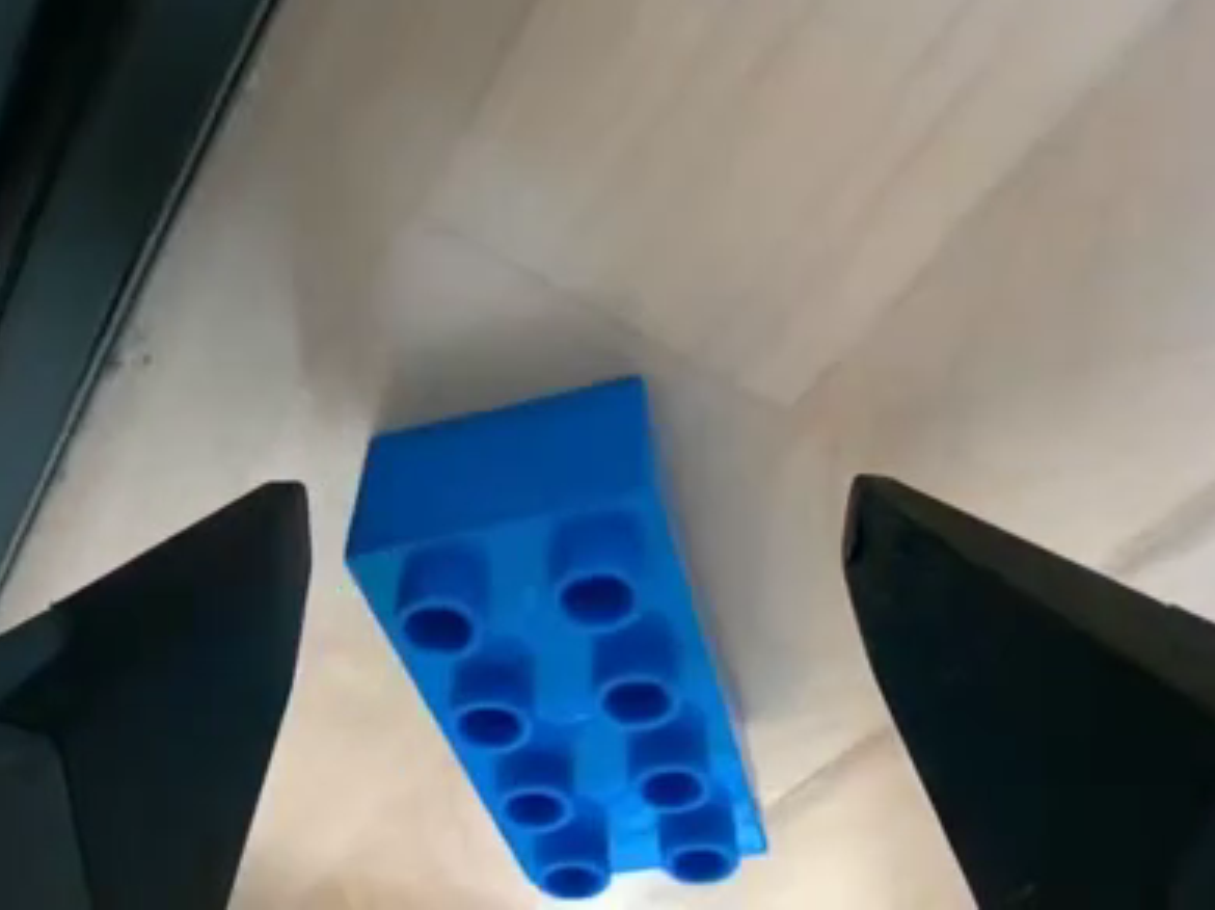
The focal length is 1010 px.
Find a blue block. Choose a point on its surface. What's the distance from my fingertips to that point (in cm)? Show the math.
Where the fingertips would meet: at (594, 536), depth ≈ 11.0 cm
Blue block: at (556, 646), depth ≈ 10.5 cm
Forward = object depth - fingertip depth = 10.5 - 11.0 = -0.5 cm
Right of the fingertips ≈ -0.4 cm
Down from the fingertips ≈ 1.1 cm
Straight-line distance = √(forward² + right² + down²) = √((-0.5)² + (-0.4)² + 1.1²) = 1.3 cm
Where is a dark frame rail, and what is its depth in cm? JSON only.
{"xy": [26, 257], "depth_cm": 8.6}
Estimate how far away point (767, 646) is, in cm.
12.3
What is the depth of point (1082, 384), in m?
0.101
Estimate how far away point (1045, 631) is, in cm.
7.7
